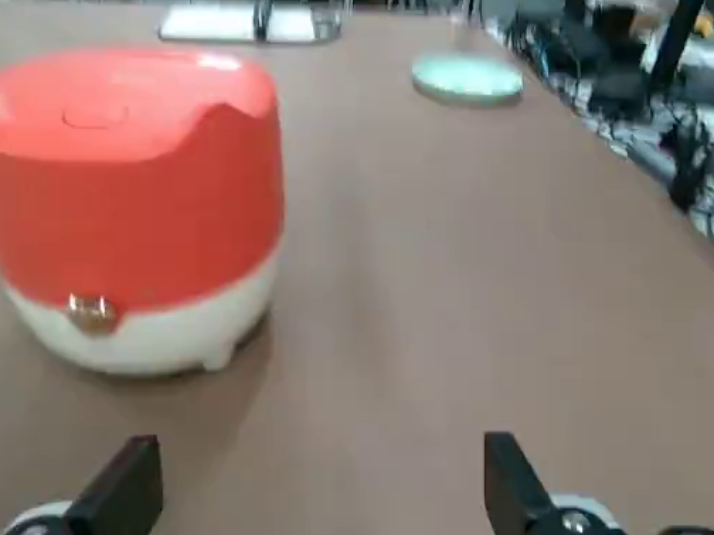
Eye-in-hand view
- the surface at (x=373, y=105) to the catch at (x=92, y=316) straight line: 553 millimetres
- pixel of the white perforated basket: Not in the image
